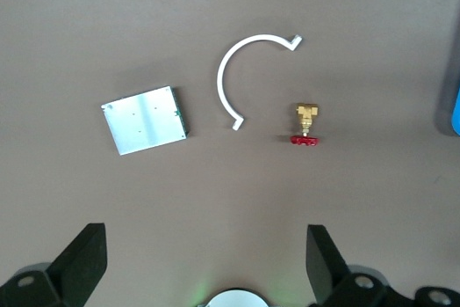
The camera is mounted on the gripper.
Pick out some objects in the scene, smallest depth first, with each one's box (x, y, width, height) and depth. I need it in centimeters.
- white curved plastic part: [217, 34, 86, 96], 57.8 cm
- silver metal box: [102, 86, 85, 69], 60.7 cm

